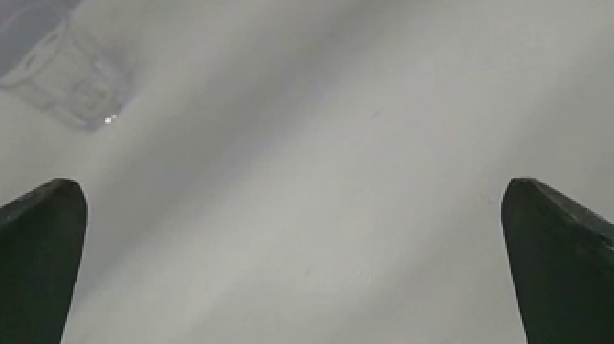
Of the two sideways gaps around the cup at [41, 58], is the gap to the left border the larger one?
Answer: No
If the camera pans steadily, which direction, left or right, keeps the cup at [41, 58] in view the longest?
Answer: Left
